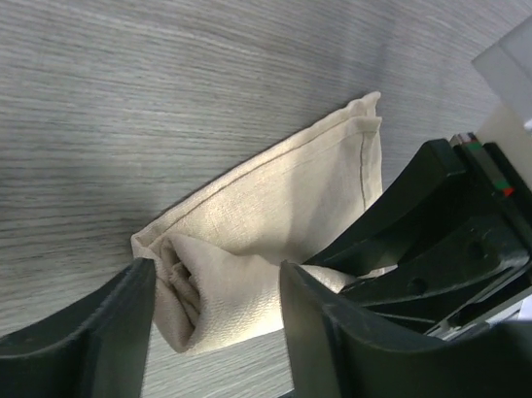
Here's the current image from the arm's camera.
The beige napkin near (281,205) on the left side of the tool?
No

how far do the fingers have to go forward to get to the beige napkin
Approximately 6.9 cm

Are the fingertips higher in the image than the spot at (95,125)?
No

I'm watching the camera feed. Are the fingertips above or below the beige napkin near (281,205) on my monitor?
Below

